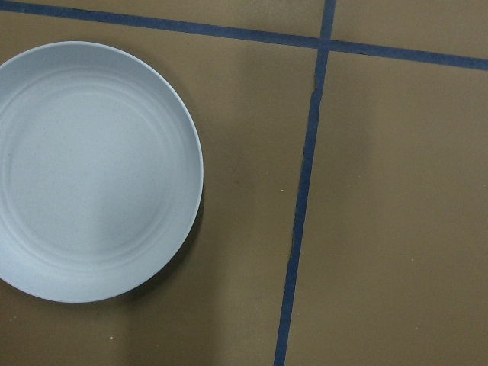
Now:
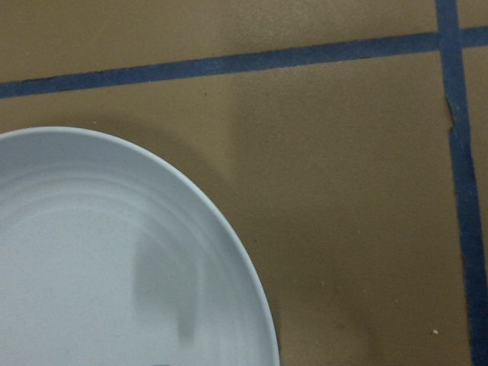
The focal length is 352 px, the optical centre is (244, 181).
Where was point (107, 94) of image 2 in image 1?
[128, 30]
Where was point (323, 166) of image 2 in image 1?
[245, 99]
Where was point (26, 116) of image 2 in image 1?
[73, 32]
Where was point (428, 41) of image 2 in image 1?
[313, 42]
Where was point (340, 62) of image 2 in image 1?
[266, 43]
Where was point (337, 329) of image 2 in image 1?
[236, 184]
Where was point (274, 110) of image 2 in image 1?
[225, 62]
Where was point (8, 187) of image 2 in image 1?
[63, 73]
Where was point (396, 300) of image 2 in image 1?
[267, 174]
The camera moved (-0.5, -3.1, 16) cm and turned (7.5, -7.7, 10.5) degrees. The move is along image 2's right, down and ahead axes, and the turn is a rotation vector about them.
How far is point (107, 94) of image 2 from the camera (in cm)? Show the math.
Match in image 1: (128, 30)
Lens distortion: small
With the camera's turn undone = (128, 30) rotated by (-7.5, 7.7, -10.5) degrees = (163, 104)
Shift in x = 163 - 107 = 56 px
Pixels from centre = 163 - 244 = -81 px
Depth = (focal length × move right - pixels from centre × move ahead) / shift = (352 × (-0.5) - (-81) × 16) / 56 = (-176 - (-1296)) / 56 = 1120 / 56 = 20.0 cm
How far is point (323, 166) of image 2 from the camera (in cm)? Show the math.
Match in image 1: (245, 99)
Lens distortion: small
With the camera's turn undone = (245, 99) rotated by (-7.5, 7.7, -10.5) degrees = (281, 143)
Shift in x = 281 - 323 = -42 px
Pixels from centre = 281 - 244 = 37 px
Depth = (focal length × move right - pixels from centre × move ahead) / shift = (352 × (-0.5) - 37 × 16) / (-42) = (-176 - 592) / (-42) = -768 / (-42) = 18.3 cm
